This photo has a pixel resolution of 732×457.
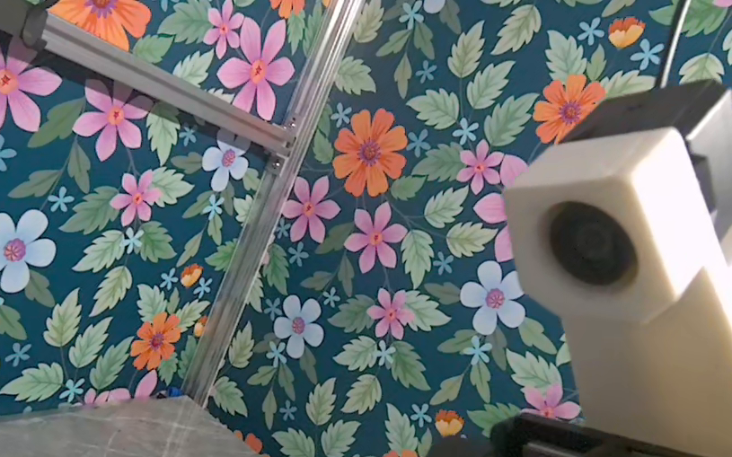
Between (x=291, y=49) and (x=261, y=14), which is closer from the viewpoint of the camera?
(x=261, y=14)

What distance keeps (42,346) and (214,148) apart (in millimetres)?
320

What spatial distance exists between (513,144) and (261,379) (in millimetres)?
499

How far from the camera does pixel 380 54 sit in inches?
36.09

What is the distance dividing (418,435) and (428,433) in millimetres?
16

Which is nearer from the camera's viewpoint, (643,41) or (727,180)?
(727,180)

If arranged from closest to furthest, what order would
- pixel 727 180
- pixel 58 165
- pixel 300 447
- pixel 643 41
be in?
pixel 727 180
pixel 58 165
pixel 643 41
pixel 300 447

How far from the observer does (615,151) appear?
123mm

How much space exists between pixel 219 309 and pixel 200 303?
39mm

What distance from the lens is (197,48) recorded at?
75.7cm

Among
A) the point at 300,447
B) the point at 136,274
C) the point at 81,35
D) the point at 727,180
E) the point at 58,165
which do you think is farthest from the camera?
the point at 300,447

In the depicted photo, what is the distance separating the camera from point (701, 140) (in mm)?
122

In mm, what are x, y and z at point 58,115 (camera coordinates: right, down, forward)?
(-320, -106, 645)

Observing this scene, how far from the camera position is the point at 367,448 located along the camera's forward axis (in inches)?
32.97

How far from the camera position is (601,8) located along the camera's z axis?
77.2 cm

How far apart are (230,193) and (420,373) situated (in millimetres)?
369

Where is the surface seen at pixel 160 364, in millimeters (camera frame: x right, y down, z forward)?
(-311, 196, 892)

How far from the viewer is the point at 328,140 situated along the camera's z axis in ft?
3.08

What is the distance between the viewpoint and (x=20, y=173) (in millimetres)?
630

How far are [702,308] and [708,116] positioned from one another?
0.04 m

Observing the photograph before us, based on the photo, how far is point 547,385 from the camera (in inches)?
29.19

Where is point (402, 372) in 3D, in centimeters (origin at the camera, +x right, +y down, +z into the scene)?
(5.0, 19.3, 83.0)

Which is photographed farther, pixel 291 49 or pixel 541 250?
pixel 291 49
